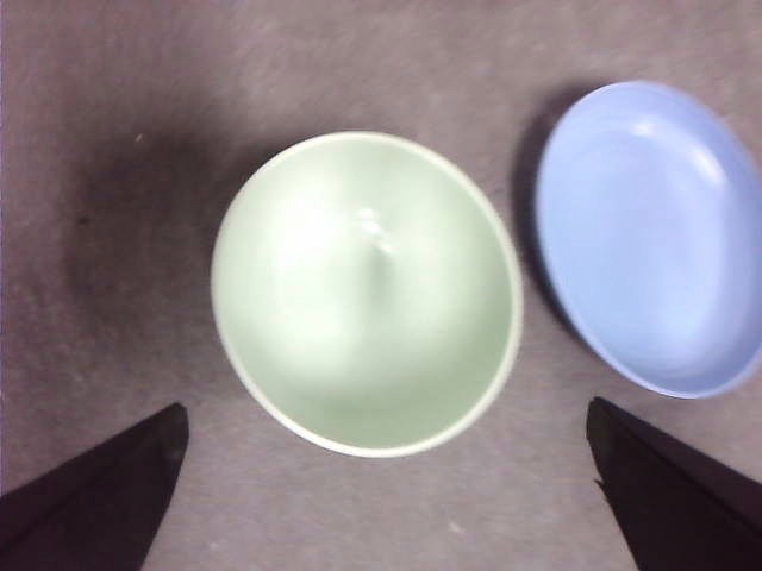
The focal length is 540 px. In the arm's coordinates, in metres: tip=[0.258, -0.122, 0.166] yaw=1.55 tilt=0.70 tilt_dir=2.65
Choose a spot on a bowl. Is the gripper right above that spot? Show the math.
Bowl: pixel (367, 292)
Where the gripper would land: (308, 420)
Gap right in the image ≈ 0.039 m
Gap up in the image ≈ 0.065 m
Image right, in the arm's axes = (cos(yaw), sin(yaw)) = (cos(1.55), sin(1.55)) = (0.021, 1.000)
Image up, in the arm's axes = (-sin(yaw), cos(yaw)) = (-1.000, 0.021)
Move = gap right × image right + gap up × image up = 0.039 × (0.021, 1.000) + 0.065 × (-1.000, 0.021) = (-0.064, 0.040) m
Target = tip + move = (0.258, -0.122) + (-0.064, 0.040) = (0.194, -0.082) m
Length of the move = √((-0.064)² + 0.040²) = 0.075 m
Lined up (within 0.02 m)? 0.075 ≥ 0.02, so no
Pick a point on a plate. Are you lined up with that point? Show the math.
Plate: pixel (655, 238)
Where the gripper would land: (308, 420)
Gap right in the image ≈ 0.237 m
Gap up in the image ≈ 0.117 m
Image right, in the arm's axes = (cos(yaw), sin(yaw)) = (cos(1.55), sin(1.55)) = (0.021, 1.000)
Image up, in the arm's axes = (-sin(yaw), cos(yaw)) = (-1.000, 0.021)
Move = gap right × image right + gap up × image up = 0.237 × (0.021, 1.000) + 0.117 × (-1.000, 0.021) = (-0.112, 0.239) m
Target = tip + move = (0.258, -0.122) + (-0.112, 0.239) = (0.146, 0.117) m
Length of the move = √((-0.112)² + 0.239²) = 0.264 m
Lined up (within 0.02 m)? 0.264 ≥ 0.02, so no
